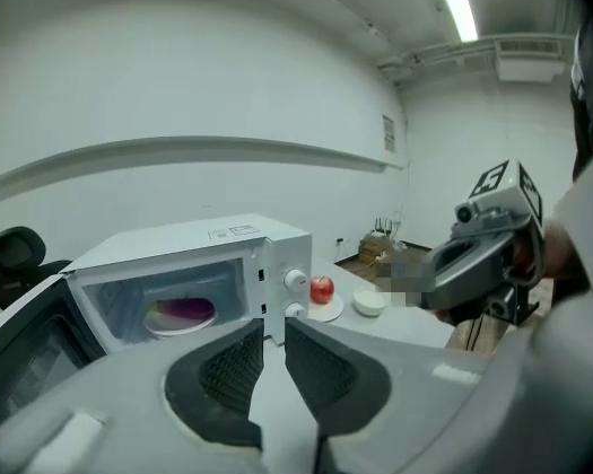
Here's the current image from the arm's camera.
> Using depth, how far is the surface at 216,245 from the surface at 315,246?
roughly 1.76 m
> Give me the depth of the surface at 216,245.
roughly 0.25 m
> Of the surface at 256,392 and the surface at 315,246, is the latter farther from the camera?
yes
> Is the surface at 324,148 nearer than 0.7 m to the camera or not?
no
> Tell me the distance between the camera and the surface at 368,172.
roughly 2.31 m
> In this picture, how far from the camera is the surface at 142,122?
roughly 0.69 m
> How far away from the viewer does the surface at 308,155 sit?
roughly 1.63 m
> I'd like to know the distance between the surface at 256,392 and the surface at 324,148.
roughly 1.85 m
